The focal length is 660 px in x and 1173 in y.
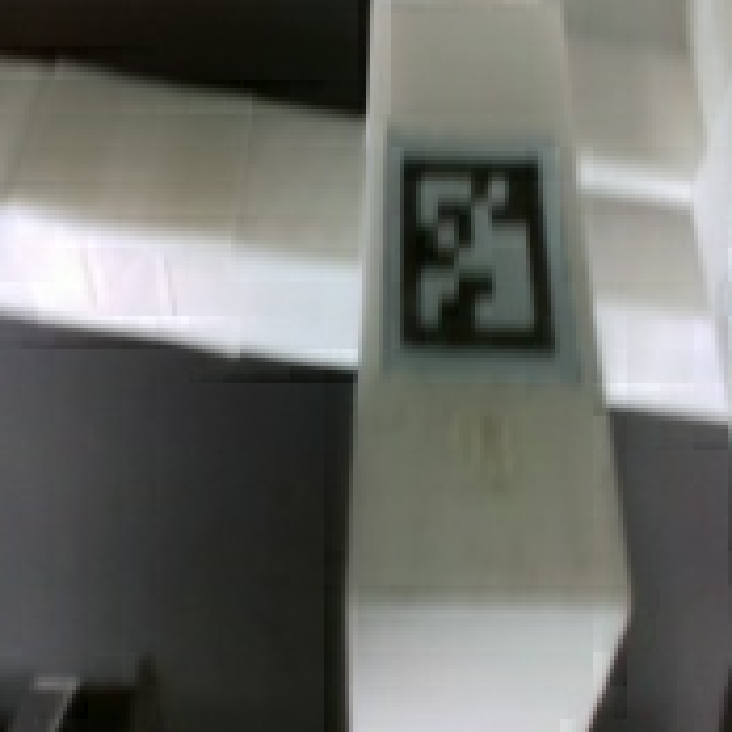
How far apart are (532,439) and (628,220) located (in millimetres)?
91

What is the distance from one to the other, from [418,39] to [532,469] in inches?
1.72

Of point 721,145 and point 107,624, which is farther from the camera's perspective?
point 107,624

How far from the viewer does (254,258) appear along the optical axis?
0.150 m

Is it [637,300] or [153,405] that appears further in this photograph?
[153,405]

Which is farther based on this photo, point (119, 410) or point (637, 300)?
point (119, 410)

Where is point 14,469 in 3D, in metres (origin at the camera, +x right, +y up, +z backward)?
(-0.128, -0.021, -0.250)

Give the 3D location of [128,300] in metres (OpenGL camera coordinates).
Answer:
(-0.055, 0.009, -0.158)

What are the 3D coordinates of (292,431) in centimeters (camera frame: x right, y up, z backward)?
(-2.5, -1.3, -23.1)

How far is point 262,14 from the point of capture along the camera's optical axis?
0.523ft

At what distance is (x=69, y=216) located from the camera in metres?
0.151

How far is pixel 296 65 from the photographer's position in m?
0.165

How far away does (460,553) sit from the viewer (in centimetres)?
6.7

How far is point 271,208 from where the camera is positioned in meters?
0.153

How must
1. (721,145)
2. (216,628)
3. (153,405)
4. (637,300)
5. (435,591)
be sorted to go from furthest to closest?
(216,628) > (153,405) > (637,300) > (721,145) > (435,591)

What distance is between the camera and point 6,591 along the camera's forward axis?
291mm

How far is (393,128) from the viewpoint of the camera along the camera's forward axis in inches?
3.53

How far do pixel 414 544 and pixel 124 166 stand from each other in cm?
11.4

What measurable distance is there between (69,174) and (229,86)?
0.127 ft

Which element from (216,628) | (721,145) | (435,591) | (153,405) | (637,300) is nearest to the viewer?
(435,591)

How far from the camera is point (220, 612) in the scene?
0.289m

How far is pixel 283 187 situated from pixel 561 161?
0.271 ft

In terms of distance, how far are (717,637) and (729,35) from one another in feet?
0.625
